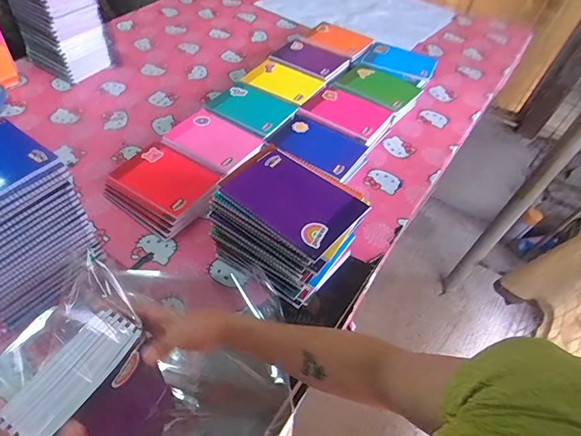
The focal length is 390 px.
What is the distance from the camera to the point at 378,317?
1844 mm

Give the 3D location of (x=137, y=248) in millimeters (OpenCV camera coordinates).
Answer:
(-307, 60, 736)

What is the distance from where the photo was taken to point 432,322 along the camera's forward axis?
1.894 metres

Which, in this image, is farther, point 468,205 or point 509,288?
point 468,205

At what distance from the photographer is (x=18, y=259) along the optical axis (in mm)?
553

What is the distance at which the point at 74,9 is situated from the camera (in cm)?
100.1

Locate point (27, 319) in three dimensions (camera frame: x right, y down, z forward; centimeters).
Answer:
(-44.9, 17.4, 60.2)

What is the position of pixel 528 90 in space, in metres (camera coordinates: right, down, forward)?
(1.227, -0.665, 2.238)

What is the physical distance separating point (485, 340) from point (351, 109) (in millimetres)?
1391

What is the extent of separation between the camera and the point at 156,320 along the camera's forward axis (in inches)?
18.07

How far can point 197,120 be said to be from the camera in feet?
3.140

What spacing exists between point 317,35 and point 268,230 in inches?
41.74

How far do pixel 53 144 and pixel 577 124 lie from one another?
1753 millimetres

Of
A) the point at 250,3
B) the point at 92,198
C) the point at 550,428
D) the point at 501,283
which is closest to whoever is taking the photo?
the point at 550,428

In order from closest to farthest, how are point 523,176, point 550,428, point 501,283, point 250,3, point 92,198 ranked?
point 550,428, point 92,198, point 250,3, point 501,283, point 523,176

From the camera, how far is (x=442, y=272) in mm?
2147

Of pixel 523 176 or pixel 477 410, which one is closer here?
pixel 477 410

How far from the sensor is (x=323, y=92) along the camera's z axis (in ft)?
3.764

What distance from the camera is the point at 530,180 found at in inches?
66.12

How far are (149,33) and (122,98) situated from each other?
1.328ft

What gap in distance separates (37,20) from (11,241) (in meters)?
0.775

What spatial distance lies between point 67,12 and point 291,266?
37.23 inches

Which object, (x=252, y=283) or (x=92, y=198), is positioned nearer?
(x=252, y=283)
